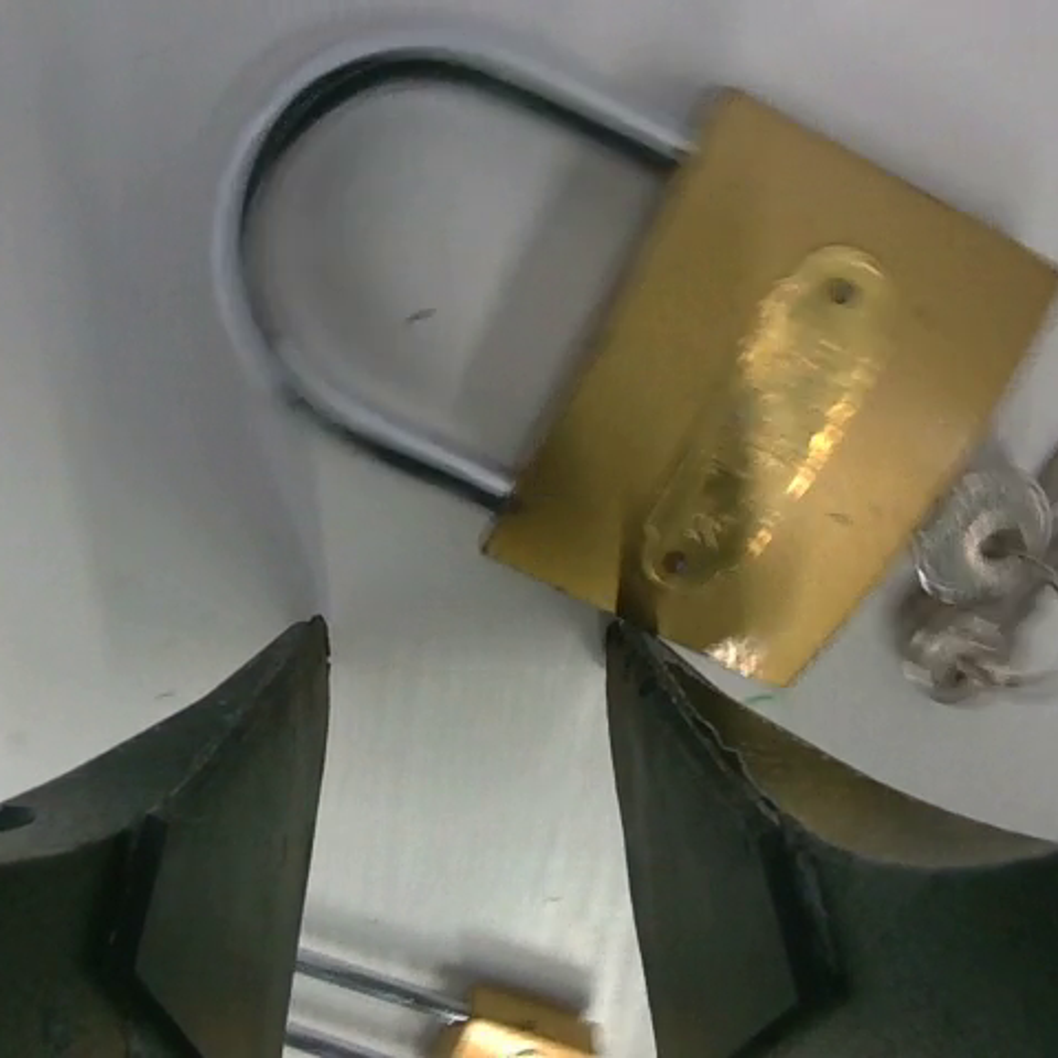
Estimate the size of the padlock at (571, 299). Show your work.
Real size: about 10.1 cm
Edges: (251, 127), (938, 498)
Size in the image = sqrt((938 - 251)^2 + (498 - 127)^2) = 781 px
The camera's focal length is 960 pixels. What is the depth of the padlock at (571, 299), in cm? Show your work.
Depth = focal length * real size / size in the image = 960 * 10.1 / 781 = 12.4 cm
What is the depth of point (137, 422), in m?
0.140
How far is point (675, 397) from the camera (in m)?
0.120
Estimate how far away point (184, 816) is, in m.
0.077
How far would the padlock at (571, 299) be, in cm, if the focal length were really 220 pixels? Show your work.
Depth = focal length * real size / size in the image = 220 * 10.1 / 781 = 2.8 cm
